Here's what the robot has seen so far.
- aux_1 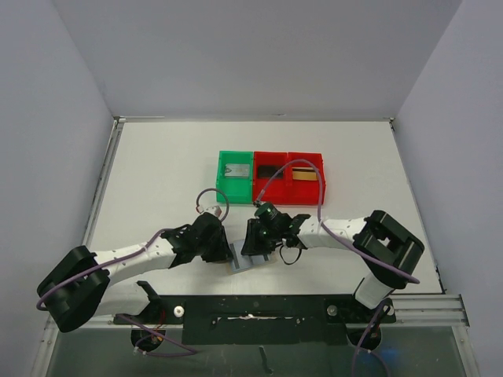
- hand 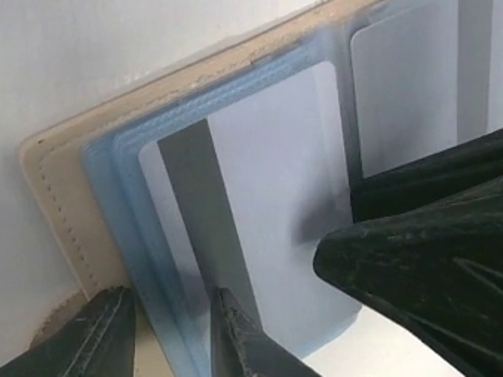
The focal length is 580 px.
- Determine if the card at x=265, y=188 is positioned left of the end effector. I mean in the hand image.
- no
